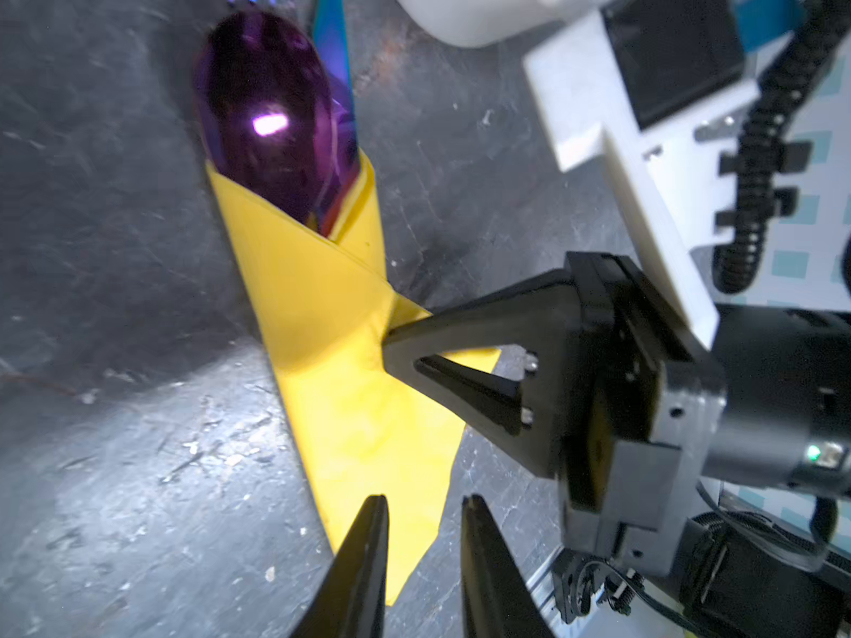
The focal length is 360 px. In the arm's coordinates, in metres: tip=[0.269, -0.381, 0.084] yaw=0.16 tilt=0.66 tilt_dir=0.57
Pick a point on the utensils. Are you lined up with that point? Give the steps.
Utensils: at (268, 122)
Where the gripper would land if lowered straight down: (331, 424)
Gap right in the image ~ -0.018 m
Gap up in the image ~ 0.097 m
Image right, in the arm's axes = (cos(yaw), sin(yaw)) = (cos(0.16), sin(0.16)) = (0.987, 0.159)
Image up, in the arm's axes = (-sin(yaw), cos(yaw)) = (-0.159, 0.987)
Move = gap right * image right + gap up * image up = -0.018 * (0.987, 0.159) + 0.097 * (-0.159, 0.987) = (-0.033, 0.093) m
Target = tip + move = (0.269, -0.381) + (-0.033, 0.093) = (0.236, -0.288) m
Length of the move = sqrt((-0.033)**2 + 0.093**2) = 0.099 m
Lined up (within 0.02 m)? 0.099 >= 0.02, so no
